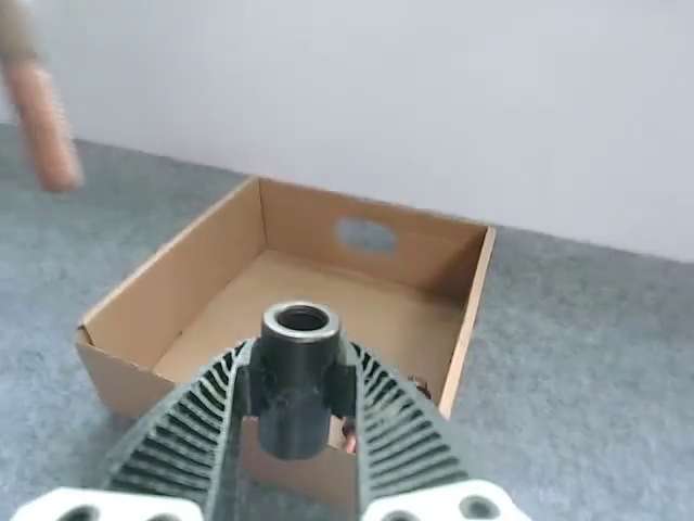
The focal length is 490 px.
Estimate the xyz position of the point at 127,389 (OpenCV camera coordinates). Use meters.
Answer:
(-0.110, 0.071, 0.259)

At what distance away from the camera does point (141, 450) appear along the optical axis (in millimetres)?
84

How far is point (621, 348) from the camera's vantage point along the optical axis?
341mm

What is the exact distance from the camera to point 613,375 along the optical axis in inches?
12.65

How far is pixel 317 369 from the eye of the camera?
11.0cm

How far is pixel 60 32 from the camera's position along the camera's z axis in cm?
48.2

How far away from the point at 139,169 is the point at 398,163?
298 mm

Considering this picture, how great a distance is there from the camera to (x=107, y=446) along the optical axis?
0.273 m

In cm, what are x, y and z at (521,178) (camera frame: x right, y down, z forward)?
(15.3, -6.3, 41.7)

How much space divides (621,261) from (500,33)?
221 mm

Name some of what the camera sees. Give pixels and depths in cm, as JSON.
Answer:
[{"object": "box", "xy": [195, 271], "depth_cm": 33.6}, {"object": "black sleeve", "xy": [296, 375], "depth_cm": 11.0}]

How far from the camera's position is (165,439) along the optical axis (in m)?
0.088

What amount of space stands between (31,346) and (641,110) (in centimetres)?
45.9

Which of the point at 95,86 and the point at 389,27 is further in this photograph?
the point at 95,86

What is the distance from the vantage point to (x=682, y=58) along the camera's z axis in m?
0.329

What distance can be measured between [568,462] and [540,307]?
0.432ft

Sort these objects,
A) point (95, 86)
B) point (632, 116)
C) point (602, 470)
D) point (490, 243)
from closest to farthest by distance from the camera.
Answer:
1. point (602, 470)
2. point (490, 243)
3. point (632, 116)
4. point (95, 86)

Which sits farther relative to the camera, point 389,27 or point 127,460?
point 389,27
